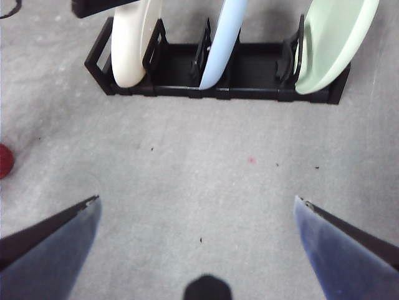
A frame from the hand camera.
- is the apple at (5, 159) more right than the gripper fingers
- No.
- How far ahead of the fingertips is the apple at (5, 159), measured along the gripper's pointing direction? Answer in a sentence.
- Along the tool axis, the apple at (5, 159) sits beyond the tool tip by 30.0 centimeters.
